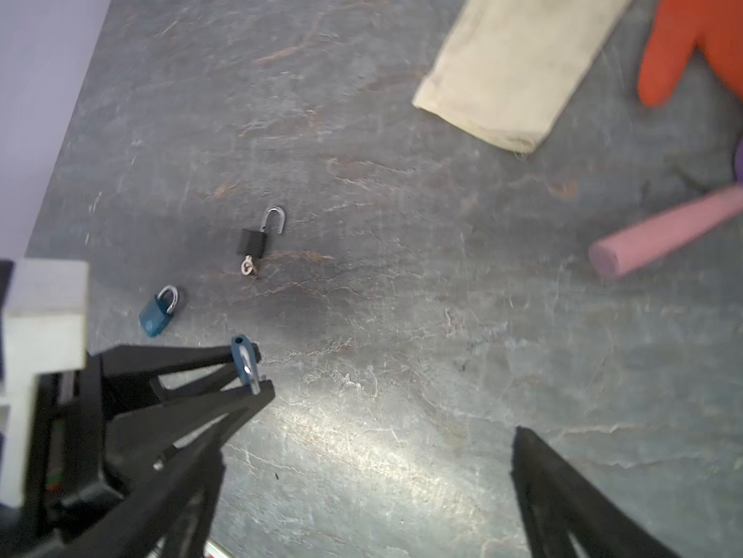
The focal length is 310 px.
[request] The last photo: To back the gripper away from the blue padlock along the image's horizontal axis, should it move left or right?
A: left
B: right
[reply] B
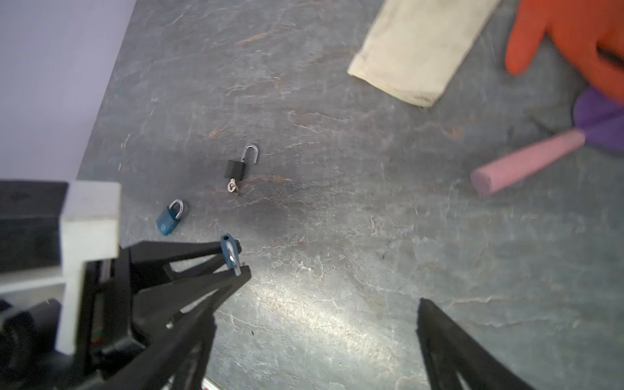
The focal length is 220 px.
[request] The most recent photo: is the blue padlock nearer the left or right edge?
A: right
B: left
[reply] B
